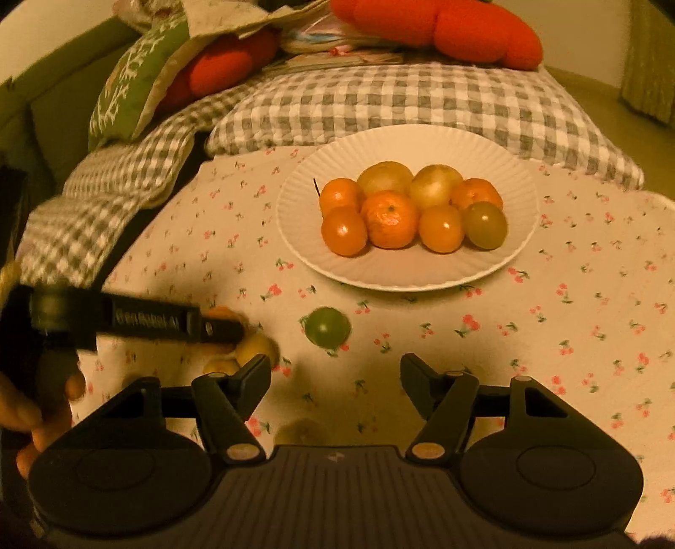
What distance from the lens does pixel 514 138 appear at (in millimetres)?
279

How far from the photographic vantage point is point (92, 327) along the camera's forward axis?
9.6 cm

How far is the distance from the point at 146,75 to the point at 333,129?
0.355 metres

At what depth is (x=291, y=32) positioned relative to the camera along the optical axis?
0.469 metres

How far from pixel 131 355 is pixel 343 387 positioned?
196 mm

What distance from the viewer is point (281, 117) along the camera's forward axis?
362mm

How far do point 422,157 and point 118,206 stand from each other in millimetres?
378

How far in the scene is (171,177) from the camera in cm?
37.0

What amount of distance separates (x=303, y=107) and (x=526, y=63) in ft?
1.136

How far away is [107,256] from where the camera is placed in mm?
320

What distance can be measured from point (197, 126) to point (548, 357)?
49.9cm

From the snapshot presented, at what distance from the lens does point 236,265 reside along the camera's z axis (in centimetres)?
27.5

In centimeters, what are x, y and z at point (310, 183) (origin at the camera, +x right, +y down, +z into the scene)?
(-2.2, -9.1, 26.7)

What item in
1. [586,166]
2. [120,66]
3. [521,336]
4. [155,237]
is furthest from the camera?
[120,66]

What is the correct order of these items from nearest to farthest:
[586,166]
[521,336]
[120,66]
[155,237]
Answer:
1. [521,336]
2. [586,166]
3. [155,237]
4. [120,66]

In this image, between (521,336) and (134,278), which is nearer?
(521,336)

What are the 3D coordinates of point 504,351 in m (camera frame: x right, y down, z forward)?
(0.108, 0.041, 0.178)

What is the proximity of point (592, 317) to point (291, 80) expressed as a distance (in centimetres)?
47.3

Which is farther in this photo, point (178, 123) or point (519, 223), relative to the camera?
point (178, 123)

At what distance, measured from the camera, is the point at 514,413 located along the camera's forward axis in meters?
0.065

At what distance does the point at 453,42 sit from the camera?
30.5cm

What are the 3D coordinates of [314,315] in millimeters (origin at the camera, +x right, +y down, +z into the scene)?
(-13, 18, 202)

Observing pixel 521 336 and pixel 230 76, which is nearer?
pixel 521 336
